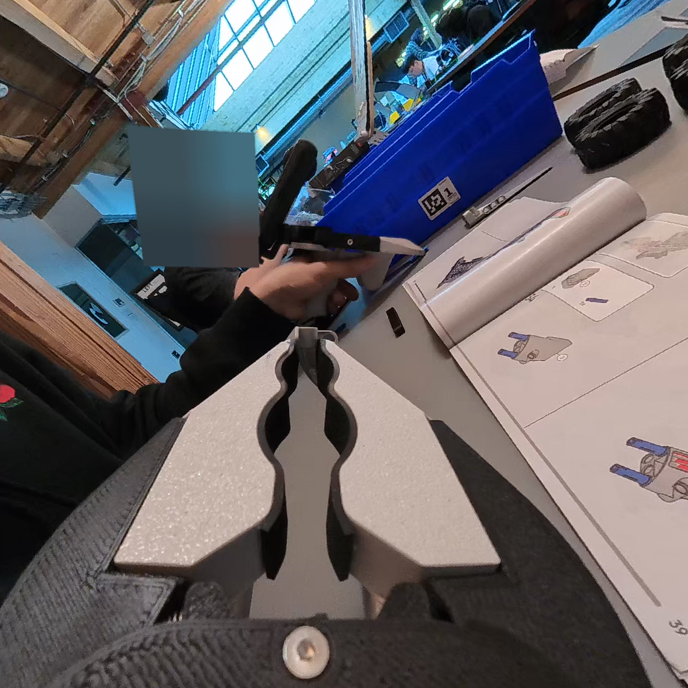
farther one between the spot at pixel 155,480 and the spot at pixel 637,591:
the spot at pixel 637,591
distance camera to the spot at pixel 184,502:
6.8 centimeters
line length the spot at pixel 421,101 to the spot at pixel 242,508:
479.2 centimeters
